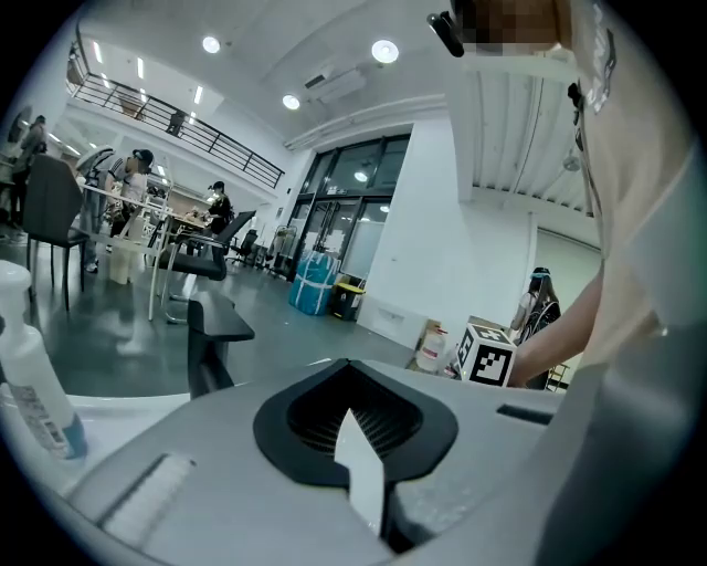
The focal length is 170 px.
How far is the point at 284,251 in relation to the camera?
15.914 ft

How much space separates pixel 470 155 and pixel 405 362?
2523 mm

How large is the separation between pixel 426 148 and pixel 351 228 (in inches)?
90.62

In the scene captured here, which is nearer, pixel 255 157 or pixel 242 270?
pixel 242 270

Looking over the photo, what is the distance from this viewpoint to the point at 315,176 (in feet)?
15.985

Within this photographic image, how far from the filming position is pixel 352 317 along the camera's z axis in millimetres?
2770

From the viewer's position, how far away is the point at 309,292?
7.763 feet

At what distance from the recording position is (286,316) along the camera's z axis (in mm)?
1991

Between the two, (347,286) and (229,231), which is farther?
(347,286)

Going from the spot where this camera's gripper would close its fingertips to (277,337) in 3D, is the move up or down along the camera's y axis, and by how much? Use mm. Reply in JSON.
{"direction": "down", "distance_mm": 486}

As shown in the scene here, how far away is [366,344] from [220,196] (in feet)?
10.209

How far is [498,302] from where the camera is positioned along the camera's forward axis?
1840 mm

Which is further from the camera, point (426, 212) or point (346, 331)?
point (426, 212)

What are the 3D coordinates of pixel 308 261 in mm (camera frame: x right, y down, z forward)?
(-609, -253, 2369)

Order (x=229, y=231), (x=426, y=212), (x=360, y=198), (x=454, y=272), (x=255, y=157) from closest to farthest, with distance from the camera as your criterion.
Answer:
(x=229, y=231), (x=454, y=272), (x=426, y=212), (x=360, y=198), (x=255, y=157)

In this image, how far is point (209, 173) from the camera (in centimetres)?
340.2

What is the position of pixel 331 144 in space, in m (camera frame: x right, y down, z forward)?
(-0.584, -4.182, 4.347)

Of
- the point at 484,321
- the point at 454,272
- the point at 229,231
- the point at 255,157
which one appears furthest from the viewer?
the point at 255,157

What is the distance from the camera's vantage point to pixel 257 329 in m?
1.401

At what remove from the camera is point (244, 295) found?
2148mm

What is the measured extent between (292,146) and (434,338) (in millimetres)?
7063

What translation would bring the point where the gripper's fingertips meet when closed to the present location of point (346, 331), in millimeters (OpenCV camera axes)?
(-70, 662, 2114)

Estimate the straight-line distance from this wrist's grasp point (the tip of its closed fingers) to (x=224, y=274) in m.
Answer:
1.400

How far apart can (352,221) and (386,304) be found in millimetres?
2112

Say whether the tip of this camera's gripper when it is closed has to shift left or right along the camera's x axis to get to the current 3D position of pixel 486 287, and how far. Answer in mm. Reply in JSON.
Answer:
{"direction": "right", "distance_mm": 1882}

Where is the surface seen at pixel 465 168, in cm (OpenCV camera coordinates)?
(142.3, -137.0, 160.8)

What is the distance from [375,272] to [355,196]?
2.074 m
